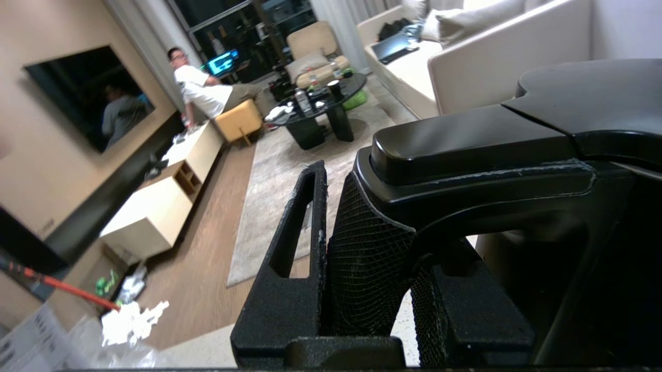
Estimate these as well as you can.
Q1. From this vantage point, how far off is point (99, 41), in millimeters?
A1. About 2915 mm.

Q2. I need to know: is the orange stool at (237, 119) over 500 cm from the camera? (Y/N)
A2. N

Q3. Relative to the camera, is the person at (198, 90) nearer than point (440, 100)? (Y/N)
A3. N

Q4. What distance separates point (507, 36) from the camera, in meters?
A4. It's roughly 1.639 m from the lens.

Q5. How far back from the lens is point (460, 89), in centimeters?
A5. It's about 173.7 cm away.

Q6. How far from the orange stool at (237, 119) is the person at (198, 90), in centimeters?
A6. Just about 48.3 cm.

